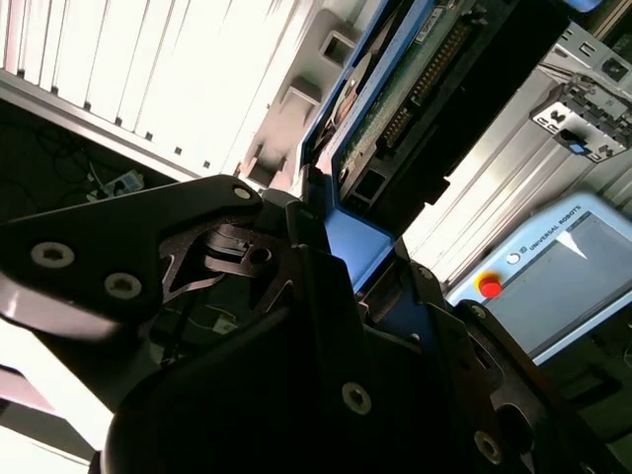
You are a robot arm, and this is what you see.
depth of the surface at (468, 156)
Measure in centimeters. 49.5 cm
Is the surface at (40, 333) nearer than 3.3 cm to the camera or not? no
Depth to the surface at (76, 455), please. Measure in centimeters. 38.3 cm
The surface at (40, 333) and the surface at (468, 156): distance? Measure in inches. 20.0 in
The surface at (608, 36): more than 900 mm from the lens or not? no
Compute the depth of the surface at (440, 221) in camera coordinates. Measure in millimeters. 547 mm
